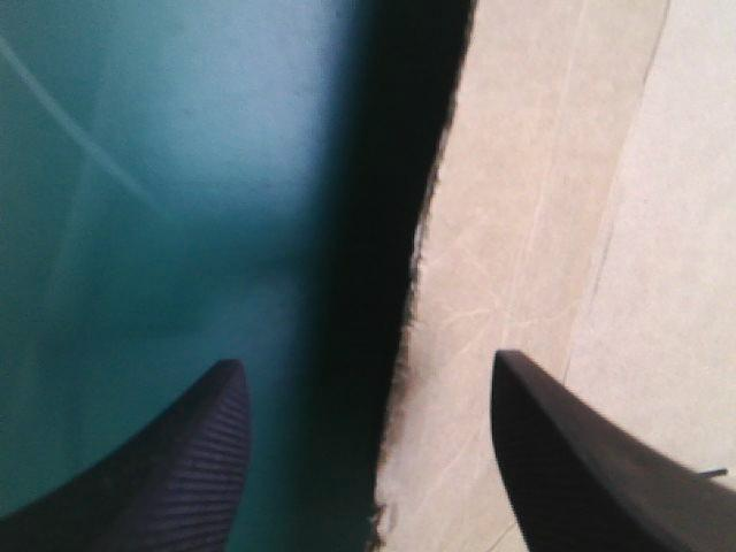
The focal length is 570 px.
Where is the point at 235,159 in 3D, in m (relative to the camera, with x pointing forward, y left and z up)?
(0.144, 0.033, 0.022)

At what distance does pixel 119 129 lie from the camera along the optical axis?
0.439ft

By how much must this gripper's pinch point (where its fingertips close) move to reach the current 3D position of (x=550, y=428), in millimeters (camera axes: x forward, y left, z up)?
(-33, -27, 4)

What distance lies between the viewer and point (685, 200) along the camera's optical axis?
0.208 meters

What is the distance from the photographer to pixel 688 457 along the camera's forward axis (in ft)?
0.829

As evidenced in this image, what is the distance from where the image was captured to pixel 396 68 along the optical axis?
6.02 inches

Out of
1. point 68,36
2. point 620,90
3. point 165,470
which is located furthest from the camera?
point 620,90

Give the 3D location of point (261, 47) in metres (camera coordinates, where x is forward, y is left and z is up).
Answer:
(0.139, 0.025, 0.049)

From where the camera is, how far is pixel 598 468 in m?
0.075

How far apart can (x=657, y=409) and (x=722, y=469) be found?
0.211ft

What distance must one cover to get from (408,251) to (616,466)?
0.333 feet

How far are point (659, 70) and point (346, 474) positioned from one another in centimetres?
16.6

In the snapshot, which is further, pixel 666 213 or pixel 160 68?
pixel 666 213

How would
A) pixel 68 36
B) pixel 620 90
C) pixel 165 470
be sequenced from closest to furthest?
pixel 165 470, pixel 68 36, pixel 620 90

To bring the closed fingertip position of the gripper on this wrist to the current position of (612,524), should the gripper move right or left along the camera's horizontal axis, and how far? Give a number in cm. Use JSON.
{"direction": "right", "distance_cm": 2.7}

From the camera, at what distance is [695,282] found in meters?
0.222

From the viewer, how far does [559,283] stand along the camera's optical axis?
19.3cm

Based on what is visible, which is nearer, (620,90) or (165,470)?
(165,470)

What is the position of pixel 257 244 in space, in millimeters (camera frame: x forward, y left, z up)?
(153, 29, 1)

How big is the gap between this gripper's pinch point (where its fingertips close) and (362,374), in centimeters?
5.7

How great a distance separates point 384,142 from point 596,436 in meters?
0.098

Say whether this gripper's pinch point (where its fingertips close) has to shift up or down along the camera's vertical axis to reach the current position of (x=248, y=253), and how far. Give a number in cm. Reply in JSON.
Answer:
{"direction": "up", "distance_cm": 3.0}

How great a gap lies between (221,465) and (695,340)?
0.207 meters

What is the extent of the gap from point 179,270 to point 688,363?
20.4 centimetres

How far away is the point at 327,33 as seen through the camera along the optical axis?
0.474 ft

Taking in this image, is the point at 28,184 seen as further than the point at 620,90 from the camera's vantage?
No

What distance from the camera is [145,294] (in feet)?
0.481
